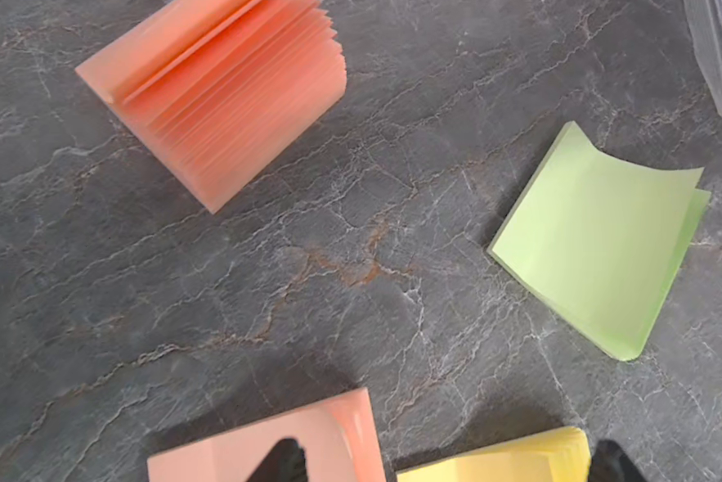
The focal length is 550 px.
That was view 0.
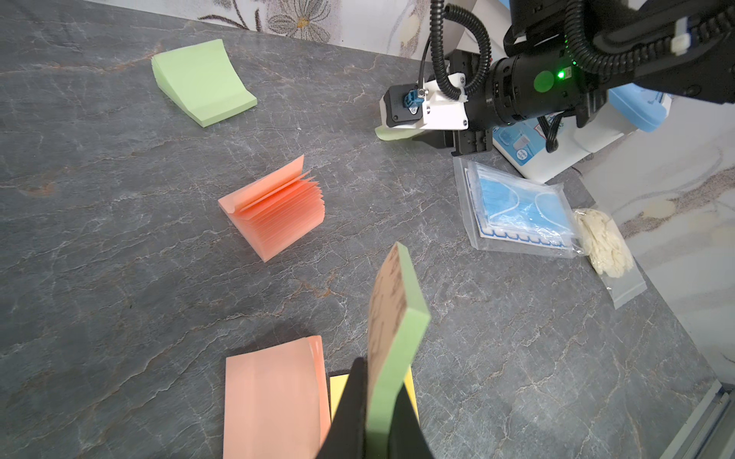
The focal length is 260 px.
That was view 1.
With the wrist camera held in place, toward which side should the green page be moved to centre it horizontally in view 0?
Left
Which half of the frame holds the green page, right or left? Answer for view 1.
Left
